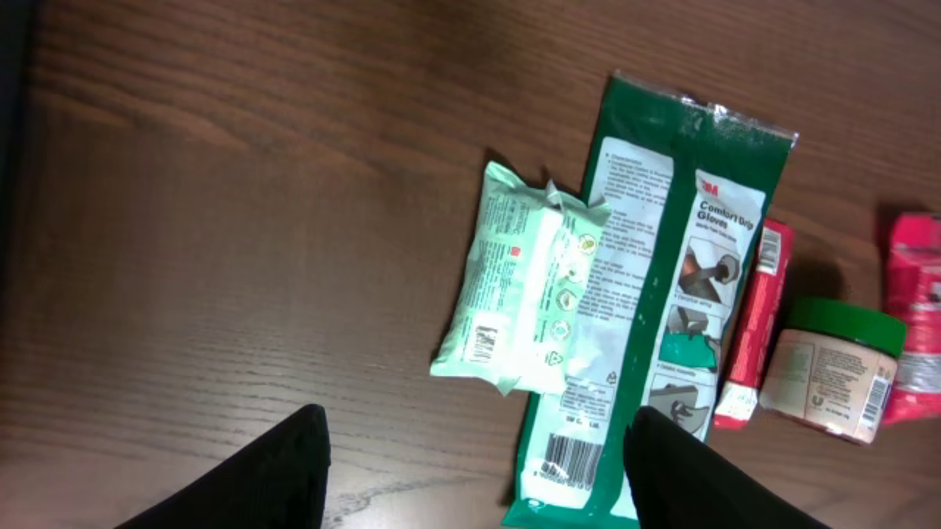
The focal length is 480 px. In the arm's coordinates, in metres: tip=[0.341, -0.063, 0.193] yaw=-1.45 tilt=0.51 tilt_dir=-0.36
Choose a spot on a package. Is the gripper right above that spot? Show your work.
Package: at (534, 249)
Spot straight below the gripper: (388, 317)
Offset right in the picture ≈ 0.080 m
Offset up in the picture ≈ 0.042 m
Picture right, in the arm's axes = (cos(yaw), sin(yaw)) = (cos(-1.45), sin(-1.45)) = (0.121, -0.993)
Picture up, in the arm's axes = (-sin(yaw), cos(yaw)) = (0.993, 0.121)
Move = offset right × picture right + offset up × picture up = 0.080 × (0.121, -0.993) + 0.042 × (0.993, 0.121) = (0.051, -0.074) m
Target = tip + move = (0.341, -0.063) + (0.051, -0.074) = (0.392, -0.137) m
Length of the move = √(0.051² + (-0.074)²) = 0.090 m
Lined up (within 0.02 m)? 0.090 ≥ 0.02, so no
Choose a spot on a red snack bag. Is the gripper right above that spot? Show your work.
Red snack bag: at (913, 300)
Spot straight below the gripper: (388, 317)
Offset right in the picture ≈ 0.393 m
Offset up in the picture ≈ 0.009 m
Picture right, in the arm's axes = (cos(yaw), sin(yaw)) = (cos(-1.45), sin(-1.45)) = (0.121, -0.993)
Picture up, in the arm's axes = (-sin(yaw), cos(yaw)) = (0.993, 0.121)
Move = offset right × picture right + offset up × picture up = 0.393 × (0.121, -0.993) + 0.009 × (0.993, 0.121) = (0.056, -0.389) m
Target = tip + move = (0.341, -0.063) + (0.056, -0.389) = (0.397, -0.452) m
Length of the move = √(0.056² + (-0.389)²) = 0.393 m
Lined up (within 0.02 m)? 0.393 ≥ 0.02, so no
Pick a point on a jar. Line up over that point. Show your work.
Jar: at (838, 351)
Spot straight below the gripper: (388, 317)
Offset right in the picture ≈ 0.279 m
Offset up in the picture ≈ -0.021 m
Picture right, in the arm's axes = (cos(yaw), sin(yaw)) = (cos(-1.45), sin(-1.45)) = (0.121, -0.993)
Picture up, in the arm's axes = (-sin(yaw), cos(yaw)) = (0.993, 0.121)
Move = offset right × picture right + offset up × picture up = 0.279 × (0.121, -0.993) + (-0.021) × (0.993, 0.121) = (0.013, -0.280) m
Target = tip + move = (0.341, -0.063) + (0.013, -0.280) = (0.354, -0.343) m
Length of the move = √(0.013² + (-0.280)²) = 0.280 m
Lined up to begin with (within 0.02 m)? 0.280 ≥ 0.02, so no
